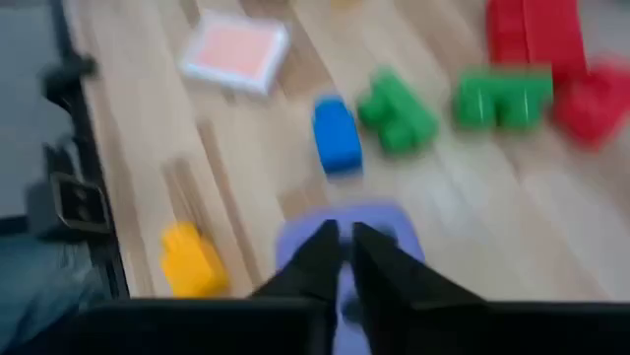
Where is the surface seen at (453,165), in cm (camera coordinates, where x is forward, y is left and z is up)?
(25.4, -10.9, 1.0)

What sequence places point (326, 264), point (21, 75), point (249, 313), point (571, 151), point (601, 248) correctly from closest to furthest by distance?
point (249, 313) → point (326, 264) → point (601, 248) → point (571, 151) → point (21, 75)

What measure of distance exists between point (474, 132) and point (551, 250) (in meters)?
0.102

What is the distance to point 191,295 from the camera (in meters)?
0.223

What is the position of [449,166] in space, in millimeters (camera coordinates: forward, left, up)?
(254, -106, 10)

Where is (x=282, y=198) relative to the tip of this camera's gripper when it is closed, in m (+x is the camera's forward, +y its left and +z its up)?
(0.157, 0.038, 0.002)

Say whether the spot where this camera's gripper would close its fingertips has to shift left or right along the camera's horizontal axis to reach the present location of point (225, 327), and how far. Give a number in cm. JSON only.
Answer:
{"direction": "left", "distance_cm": 2.1}

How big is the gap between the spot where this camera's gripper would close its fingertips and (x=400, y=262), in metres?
0.036

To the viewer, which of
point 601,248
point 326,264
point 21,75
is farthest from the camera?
point 21,75

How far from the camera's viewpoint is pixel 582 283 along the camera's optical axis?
21.7cm

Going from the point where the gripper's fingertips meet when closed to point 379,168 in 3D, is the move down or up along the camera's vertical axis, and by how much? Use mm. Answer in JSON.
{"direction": "up", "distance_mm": 27}

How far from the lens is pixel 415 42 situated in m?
0.293

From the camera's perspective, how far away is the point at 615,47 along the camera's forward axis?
0.265 meters

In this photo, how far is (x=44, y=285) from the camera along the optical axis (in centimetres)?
27.3

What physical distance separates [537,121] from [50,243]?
14.75 inches

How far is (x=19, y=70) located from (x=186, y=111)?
0.218 m

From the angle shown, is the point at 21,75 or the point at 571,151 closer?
the point at 571,151

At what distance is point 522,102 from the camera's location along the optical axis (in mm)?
234

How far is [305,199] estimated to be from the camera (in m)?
0.263

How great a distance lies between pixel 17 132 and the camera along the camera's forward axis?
32.6cm

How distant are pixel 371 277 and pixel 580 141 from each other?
0.253 meters

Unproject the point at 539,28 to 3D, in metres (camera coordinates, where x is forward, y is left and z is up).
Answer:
(0.245, -0.173, 0.115)

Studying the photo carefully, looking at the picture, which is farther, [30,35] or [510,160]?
[30,35]

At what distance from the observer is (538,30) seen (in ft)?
0.803

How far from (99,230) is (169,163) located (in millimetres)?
77

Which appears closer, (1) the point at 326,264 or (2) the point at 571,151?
(1) the point at 326,264

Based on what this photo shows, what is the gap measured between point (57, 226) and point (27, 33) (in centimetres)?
28.7
